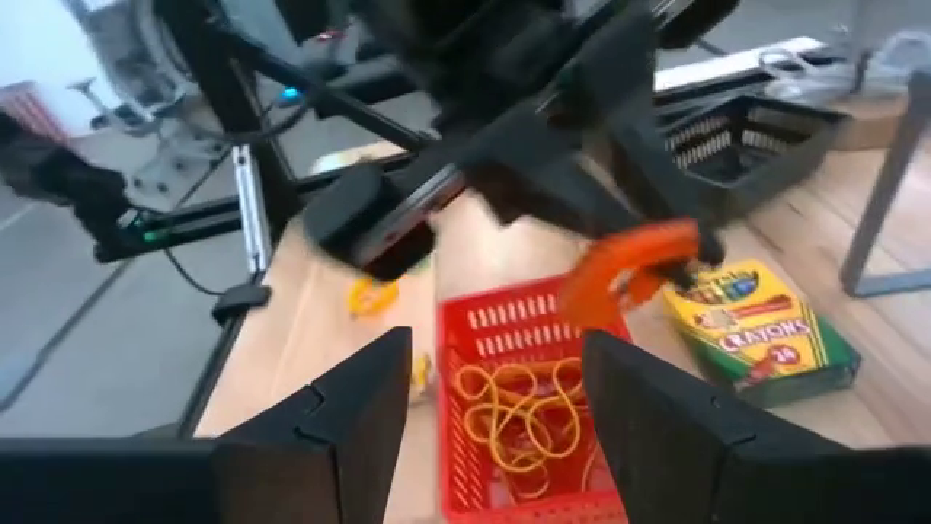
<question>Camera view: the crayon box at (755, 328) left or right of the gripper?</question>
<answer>Confirmed: right.</answer>
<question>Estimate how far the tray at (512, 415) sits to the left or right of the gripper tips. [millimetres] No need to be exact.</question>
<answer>From here, 22 mm right.</answer>
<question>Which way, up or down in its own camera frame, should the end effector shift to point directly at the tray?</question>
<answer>Go down.</answer>
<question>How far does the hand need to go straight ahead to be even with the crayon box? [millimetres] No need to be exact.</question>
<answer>165 mm forward.</answer>
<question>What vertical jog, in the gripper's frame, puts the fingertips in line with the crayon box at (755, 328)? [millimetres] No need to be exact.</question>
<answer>Move the gripper 84 mm down.</answer>
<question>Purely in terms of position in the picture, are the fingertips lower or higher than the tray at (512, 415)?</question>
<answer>In the picture, the fingertips appear higher than the tray at (512, 415).</answer>
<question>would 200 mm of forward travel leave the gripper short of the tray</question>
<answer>no</answer>
